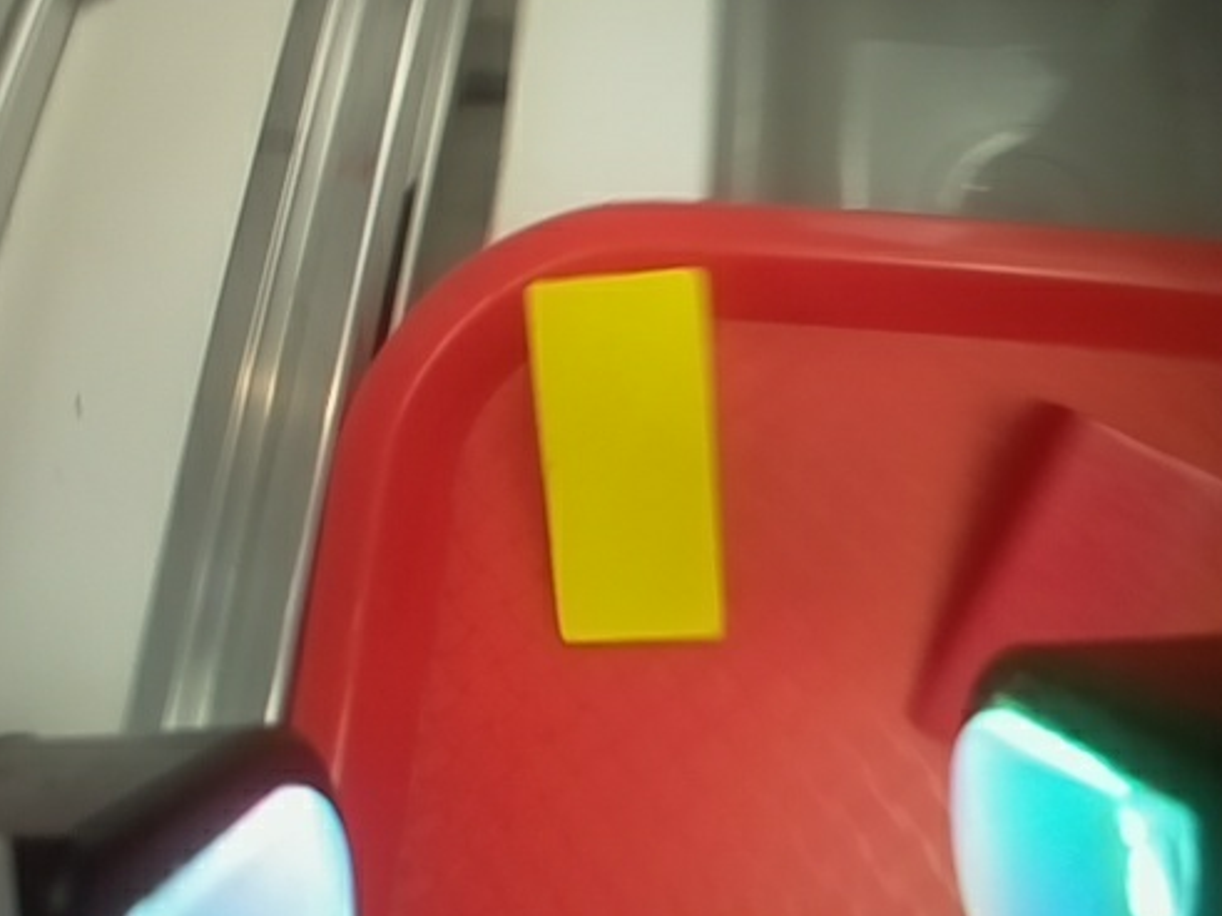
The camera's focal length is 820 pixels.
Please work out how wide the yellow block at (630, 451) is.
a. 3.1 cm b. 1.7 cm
a.
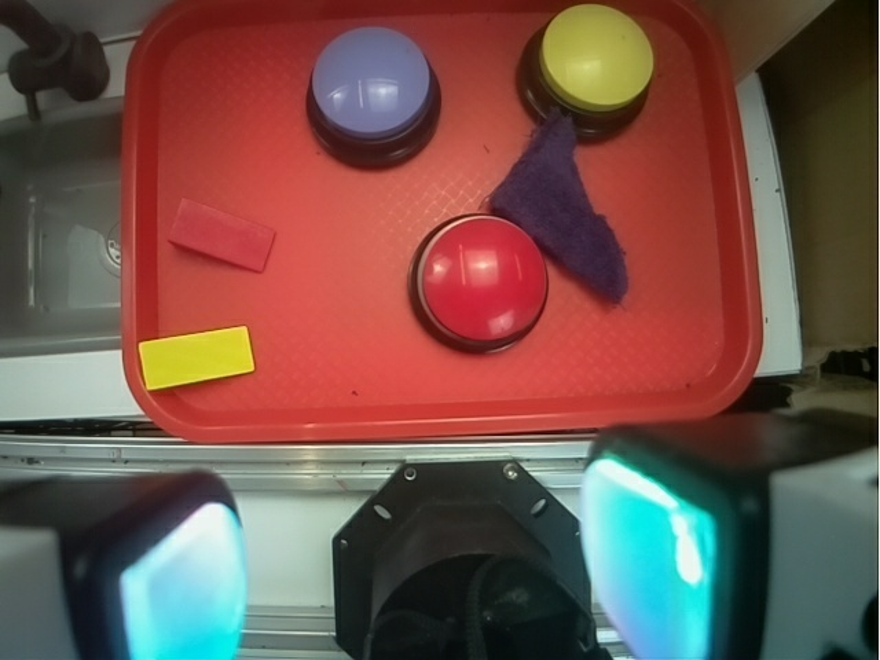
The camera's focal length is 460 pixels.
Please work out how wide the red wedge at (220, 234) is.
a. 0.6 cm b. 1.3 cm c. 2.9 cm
c.
